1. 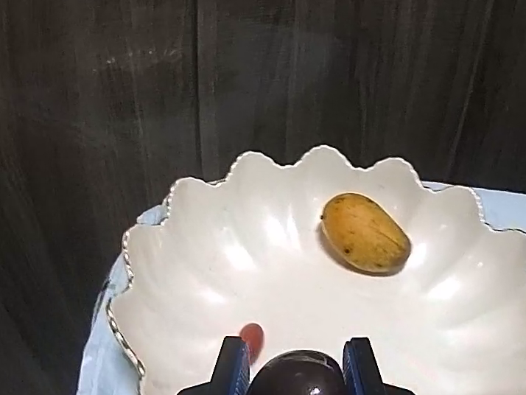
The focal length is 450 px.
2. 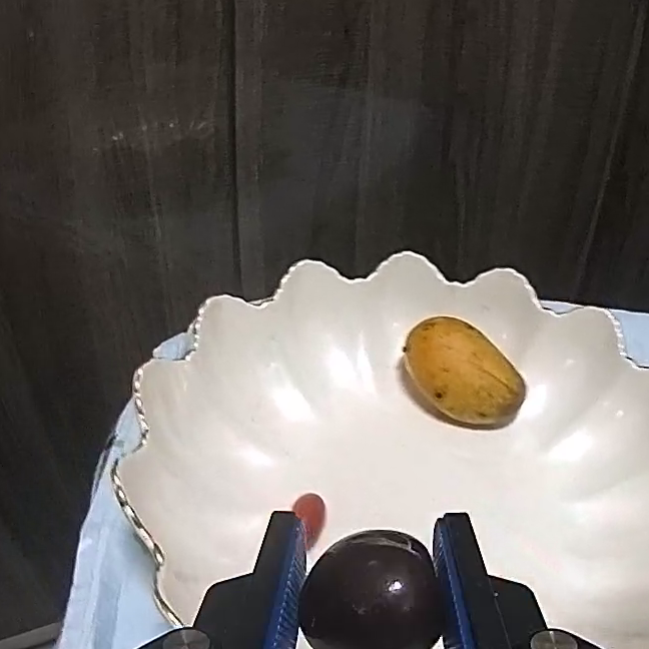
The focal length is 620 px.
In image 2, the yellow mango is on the right.
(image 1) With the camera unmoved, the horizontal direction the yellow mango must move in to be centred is left.
